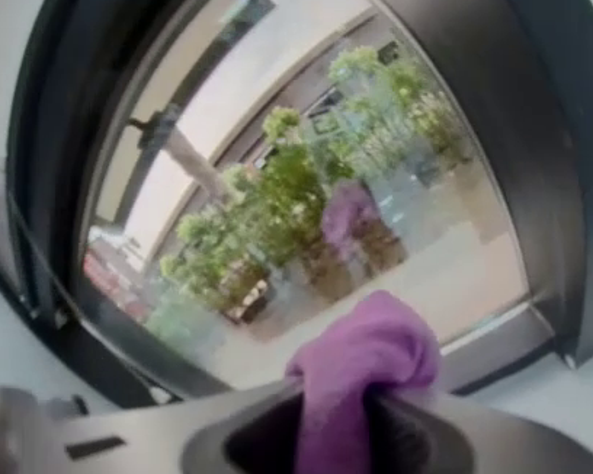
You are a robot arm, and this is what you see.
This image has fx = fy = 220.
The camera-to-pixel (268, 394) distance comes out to 3 inches.
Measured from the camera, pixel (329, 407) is 3 inches away.
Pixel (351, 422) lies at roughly 3 inches from the camera.
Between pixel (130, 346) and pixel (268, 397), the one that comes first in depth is pixel (268, 397).
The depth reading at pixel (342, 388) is 3 inches.
